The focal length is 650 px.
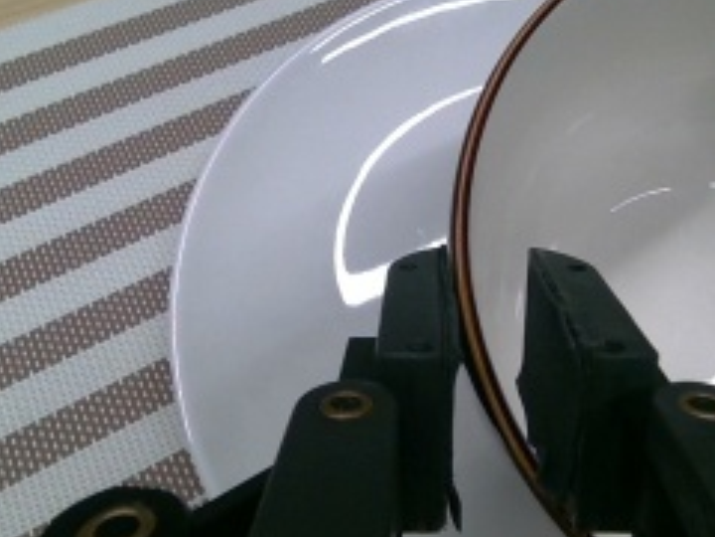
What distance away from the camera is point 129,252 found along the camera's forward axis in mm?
178

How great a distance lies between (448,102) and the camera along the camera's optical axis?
182 mm

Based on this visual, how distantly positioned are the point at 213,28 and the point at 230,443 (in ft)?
0.452

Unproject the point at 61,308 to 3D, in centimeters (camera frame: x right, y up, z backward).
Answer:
(-7.4, -1.0, -17.2)

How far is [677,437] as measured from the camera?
0.194 feet

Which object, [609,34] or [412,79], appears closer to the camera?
[609,34]

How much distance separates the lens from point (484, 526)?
0.132 m

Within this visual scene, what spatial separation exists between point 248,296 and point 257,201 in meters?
0.026

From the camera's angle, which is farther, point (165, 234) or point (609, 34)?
point (165, 234)

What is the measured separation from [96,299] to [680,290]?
0.142m

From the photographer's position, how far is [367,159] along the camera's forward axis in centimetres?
17.5

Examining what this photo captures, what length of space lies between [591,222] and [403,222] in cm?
5.2

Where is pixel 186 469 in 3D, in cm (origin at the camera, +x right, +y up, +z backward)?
(-3.8, -4.6, -15.1)

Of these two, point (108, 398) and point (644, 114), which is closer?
point (644, 114)

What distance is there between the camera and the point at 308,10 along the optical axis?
0.216 meters

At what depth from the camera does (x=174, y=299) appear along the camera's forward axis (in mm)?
152

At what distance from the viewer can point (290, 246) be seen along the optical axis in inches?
6.44

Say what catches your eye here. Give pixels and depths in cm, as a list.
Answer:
- white plate [278, 216]: 16.6 cm
